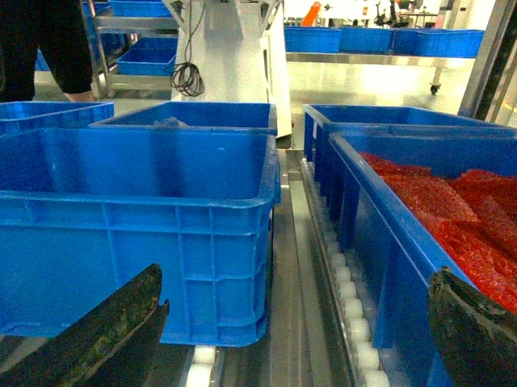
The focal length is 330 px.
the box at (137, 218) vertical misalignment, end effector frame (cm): down by 8.4
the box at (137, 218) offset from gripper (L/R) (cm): left by 12.1
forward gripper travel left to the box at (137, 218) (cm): 15.5
